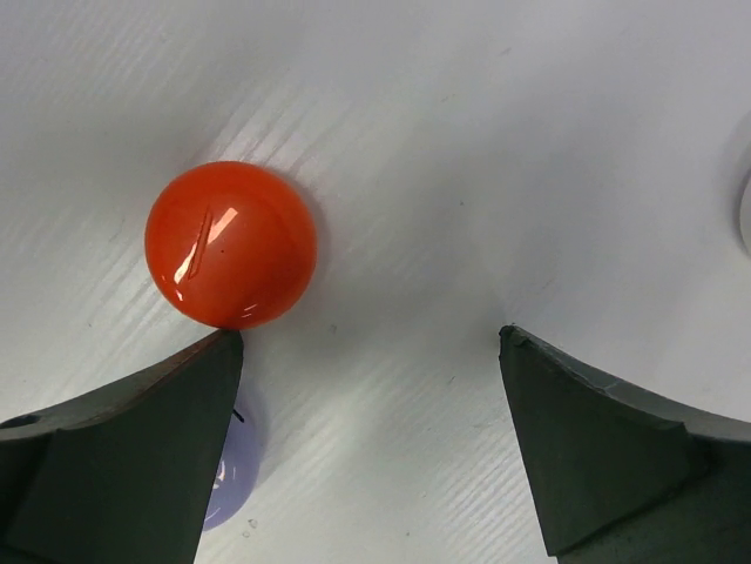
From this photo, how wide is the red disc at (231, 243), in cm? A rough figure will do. ~5 cm
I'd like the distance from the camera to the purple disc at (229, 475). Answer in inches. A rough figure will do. ~6 in
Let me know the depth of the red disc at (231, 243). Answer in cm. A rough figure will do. ~13 cm
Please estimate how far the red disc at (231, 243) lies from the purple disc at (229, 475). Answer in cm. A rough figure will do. ~7 cm
